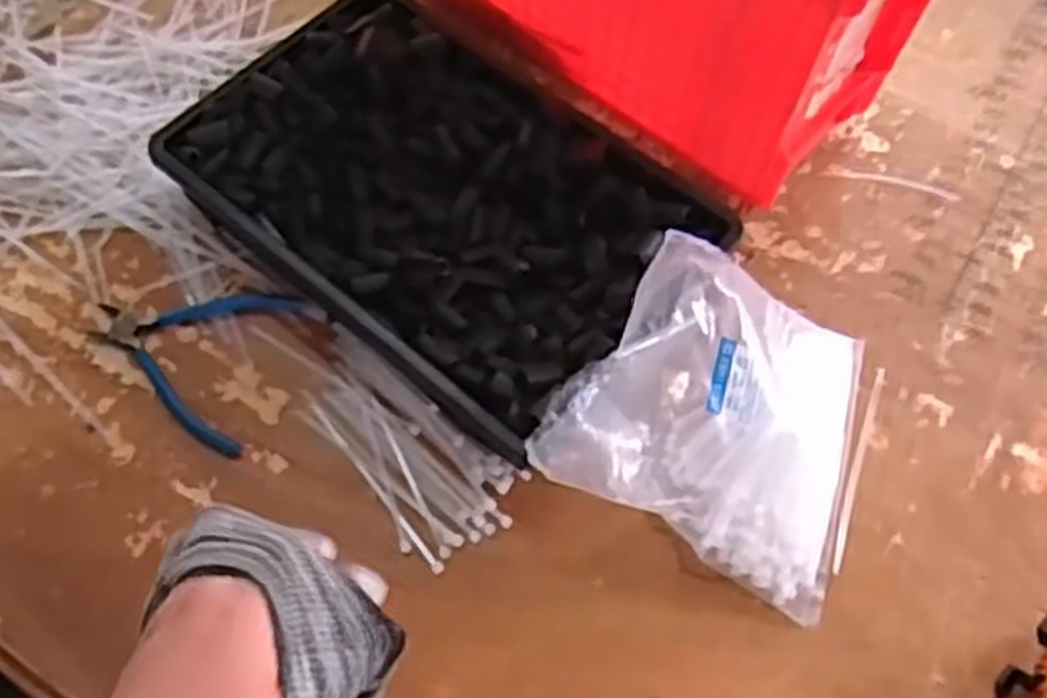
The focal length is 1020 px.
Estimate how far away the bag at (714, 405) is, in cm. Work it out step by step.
Edge pixels: (541, 419), (828, 585)
Real size across the view: about 21.9 cm
Apparent size = sqrt((828 - 541)^2 + (585 - 419)^2) = 332 px
Depth = focal length * real size / apparent size = 1020 * 21.9 / 332 = 67.3 cm
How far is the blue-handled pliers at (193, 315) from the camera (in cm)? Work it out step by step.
Edge pixels: (99, 306), (305, 306)
Real size across the view: about 14.6 cm
Apparent size = 305 - 99 = 206 px
Depth = focal length * real size / apparent size = 1020 * 14.6 / 206 = 72.3 cm
